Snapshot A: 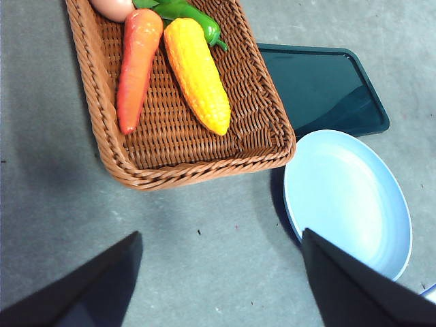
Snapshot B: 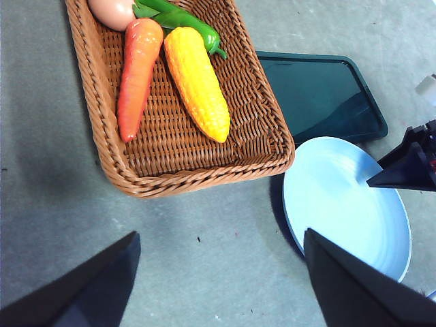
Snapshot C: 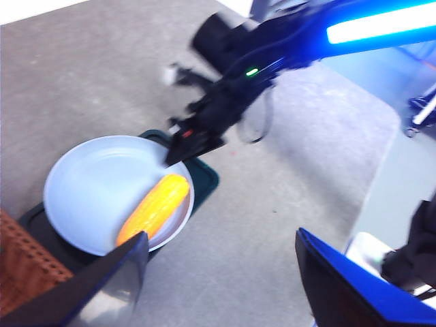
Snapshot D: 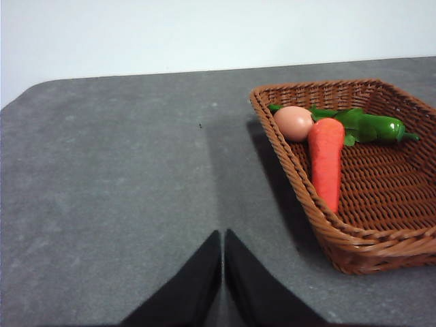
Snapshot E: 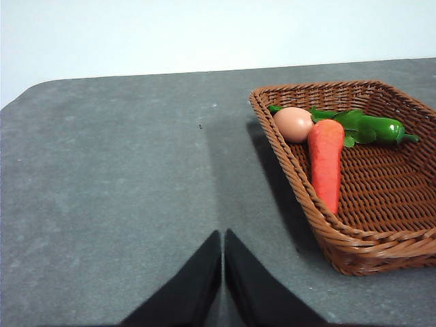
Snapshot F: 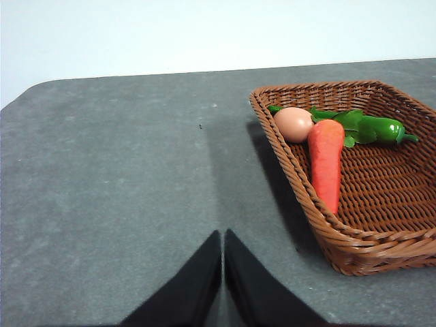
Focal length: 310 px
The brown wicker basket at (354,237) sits 19.3 cm from the camera.
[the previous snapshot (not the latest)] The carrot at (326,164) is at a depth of 30.4 cm.
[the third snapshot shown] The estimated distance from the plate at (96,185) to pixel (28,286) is 16.6 cm.
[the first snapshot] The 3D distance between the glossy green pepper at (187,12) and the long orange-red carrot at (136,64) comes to 10.9 cm.
